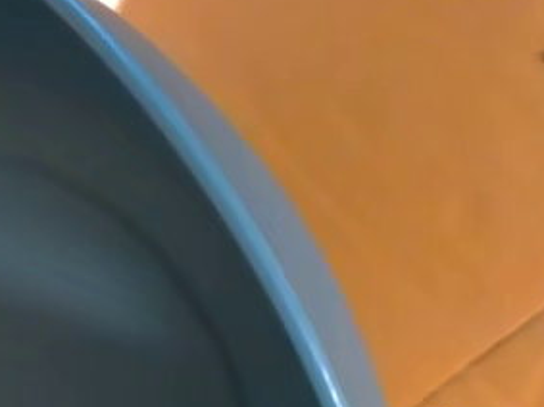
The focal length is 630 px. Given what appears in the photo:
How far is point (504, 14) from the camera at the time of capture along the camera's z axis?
0.35 meters

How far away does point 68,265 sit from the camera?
15.7 centimetres

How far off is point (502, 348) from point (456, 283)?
0.198ft

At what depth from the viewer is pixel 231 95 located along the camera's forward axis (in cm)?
50.3

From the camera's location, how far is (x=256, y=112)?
19.43 inches

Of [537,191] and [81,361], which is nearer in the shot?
[81,361]

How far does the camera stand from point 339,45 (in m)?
0.43

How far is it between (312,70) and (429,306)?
0.19 metres

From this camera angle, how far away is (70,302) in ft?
0.52

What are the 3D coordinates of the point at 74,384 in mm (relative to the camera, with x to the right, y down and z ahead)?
(-47, 45, 163)

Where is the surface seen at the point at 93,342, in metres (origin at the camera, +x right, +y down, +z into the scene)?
(-0.041, 0.033, 0.158)

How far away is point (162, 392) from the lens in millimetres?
152

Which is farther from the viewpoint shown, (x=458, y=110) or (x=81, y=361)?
(x=458, y=110)

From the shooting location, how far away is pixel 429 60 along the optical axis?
0.39 m

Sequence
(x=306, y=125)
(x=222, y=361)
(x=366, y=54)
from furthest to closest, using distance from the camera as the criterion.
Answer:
(x=306, y=125)
(x=366, y=54)
(x=222, y=361)

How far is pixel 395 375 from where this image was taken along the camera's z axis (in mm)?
503

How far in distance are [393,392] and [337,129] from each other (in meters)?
0.23

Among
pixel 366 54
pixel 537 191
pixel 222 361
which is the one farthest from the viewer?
pixel 366 54

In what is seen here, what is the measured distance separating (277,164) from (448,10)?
18.3 cm

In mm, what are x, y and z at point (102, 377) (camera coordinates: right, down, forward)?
(-40, 42, 159)

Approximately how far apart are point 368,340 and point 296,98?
0.20 m

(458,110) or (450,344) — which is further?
(450,344)

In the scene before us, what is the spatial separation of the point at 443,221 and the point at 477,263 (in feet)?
0.13
